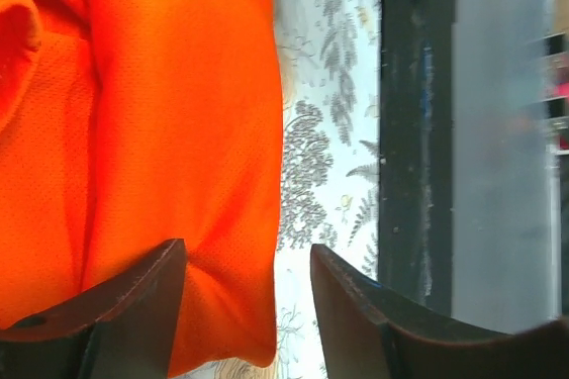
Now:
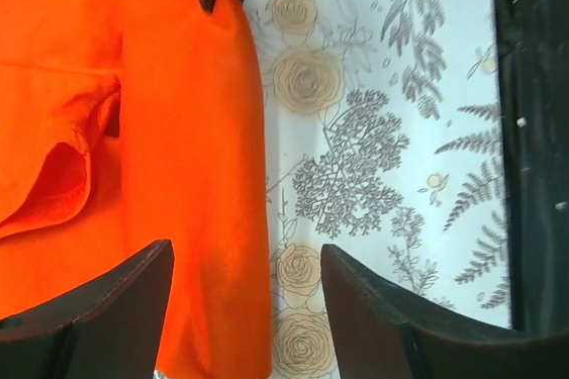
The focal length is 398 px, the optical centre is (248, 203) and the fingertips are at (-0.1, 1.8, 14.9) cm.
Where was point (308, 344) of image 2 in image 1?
[253, 372]
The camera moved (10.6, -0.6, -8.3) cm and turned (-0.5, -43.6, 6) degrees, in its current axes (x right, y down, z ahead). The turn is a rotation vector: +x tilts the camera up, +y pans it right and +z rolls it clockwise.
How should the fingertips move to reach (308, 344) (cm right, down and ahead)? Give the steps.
In image 1: (253, 372)
Lens distortion: small
With the camera's turn undone = (253, 372) rotated by (0.5, 43.6, -6) degrees = (666, 416)
Shift in x = 666 - 308 = 358 px
Pixels from centre = 666 - 248 = 418 px
Depth = (focal length · move right - pixels from centre · move ahead) / shift = (398 · 10.6 - 418 · (-8.3)) / 358 = (4218.8 - (-3469.4)) / 358 = 7688.2 / 358 = 21.5 cm
Right of the camera = (x - centre x) · depth / focal length = (308 - 248) · 21.5 / 398 = 3.2 cm
Down from the camera = (y - centre y) · depth / focal length = (344 - 203) · 21.5 / 398 = 7.6 cm
From the fingertips = (right, down, depth) - fingertips = (3.2, 7.6, 21.5) - (-0.1, 1.8, 14.9) = (3.3, 5.8, 6.6) cm
Between the fingers? no
